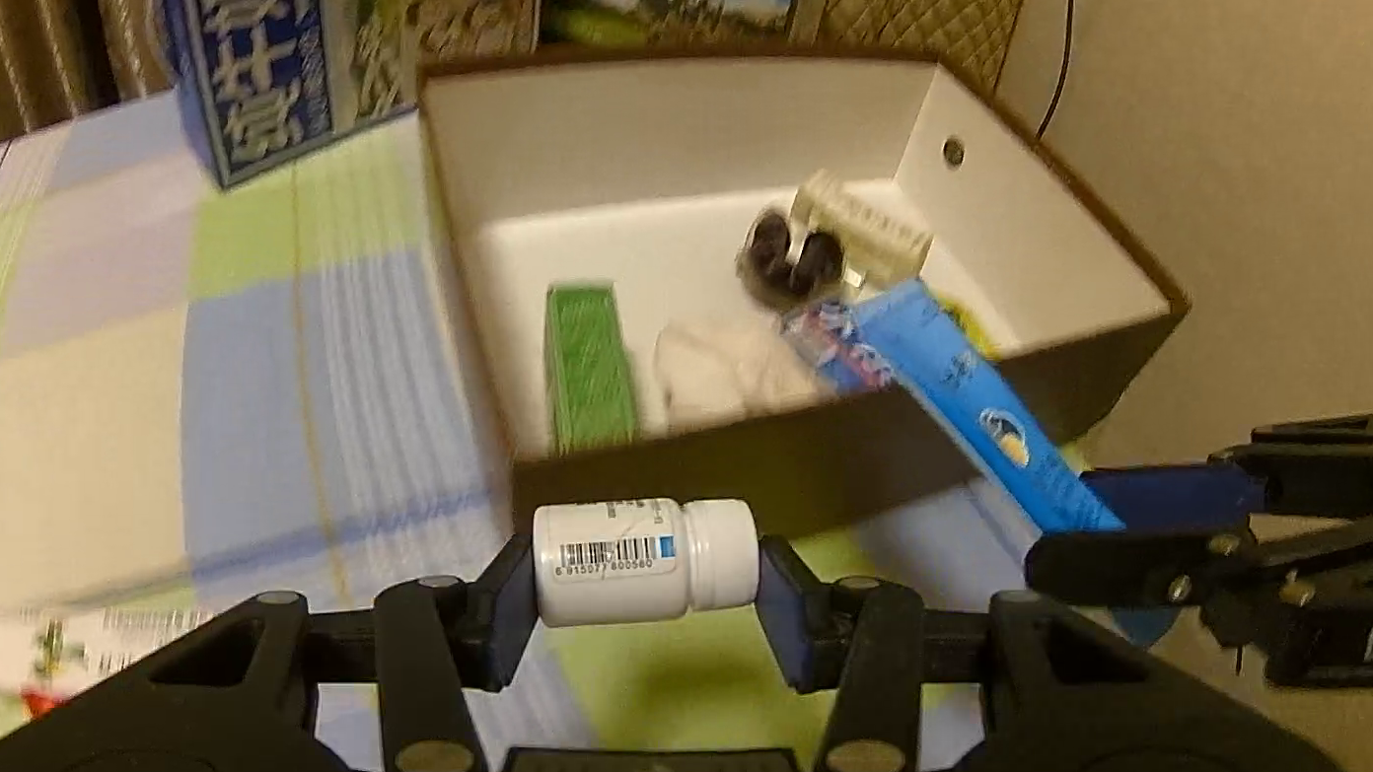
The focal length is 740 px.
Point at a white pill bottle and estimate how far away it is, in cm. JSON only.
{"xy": [650, 557], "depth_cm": 14.6}
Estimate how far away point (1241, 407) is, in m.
0.639
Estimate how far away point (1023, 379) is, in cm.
27.2
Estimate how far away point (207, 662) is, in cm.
7.5
